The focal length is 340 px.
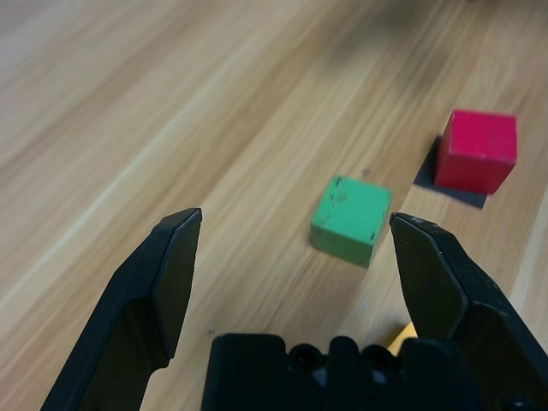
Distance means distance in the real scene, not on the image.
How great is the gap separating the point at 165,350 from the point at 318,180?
201 millimetres

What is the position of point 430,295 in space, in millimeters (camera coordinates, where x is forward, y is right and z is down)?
(93, 44, 24)

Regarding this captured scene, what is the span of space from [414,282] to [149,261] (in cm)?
7.8

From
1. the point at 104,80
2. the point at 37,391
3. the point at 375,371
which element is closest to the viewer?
the point at 375,371

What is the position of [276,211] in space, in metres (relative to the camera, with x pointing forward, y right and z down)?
(0.257, 0.003, 0.003)

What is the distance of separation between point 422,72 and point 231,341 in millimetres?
319

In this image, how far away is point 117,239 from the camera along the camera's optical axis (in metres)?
0.269

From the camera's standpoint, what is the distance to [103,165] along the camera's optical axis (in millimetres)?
315

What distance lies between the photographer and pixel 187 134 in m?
0.317

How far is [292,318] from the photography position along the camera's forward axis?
0.700ft

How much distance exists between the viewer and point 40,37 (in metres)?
0.470

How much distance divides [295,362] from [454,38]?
364 millimetres

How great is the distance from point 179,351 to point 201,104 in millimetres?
230

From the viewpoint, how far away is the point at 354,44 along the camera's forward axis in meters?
0.344

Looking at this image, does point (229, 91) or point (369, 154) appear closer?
point (369, 154)

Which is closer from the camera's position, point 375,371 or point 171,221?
point 375,371

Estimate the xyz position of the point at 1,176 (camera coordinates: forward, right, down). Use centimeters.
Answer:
(33.3, -27.0, -3.1)

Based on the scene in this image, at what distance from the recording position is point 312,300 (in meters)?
0.217

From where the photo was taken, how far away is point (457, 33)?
32.4 cm

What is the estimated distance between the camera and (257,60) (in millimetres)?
357

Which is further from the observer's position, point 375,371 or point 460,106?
point 460,106

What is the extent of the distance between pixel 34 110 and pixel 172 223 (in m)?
0.389

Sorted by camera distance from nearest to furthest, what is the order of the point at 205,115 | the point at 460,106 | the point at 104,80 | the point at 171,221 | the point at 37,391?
the point at 171,221 → the point at 37,391 → the point at 460,106 → the point at 205,115 → the point at 104,80
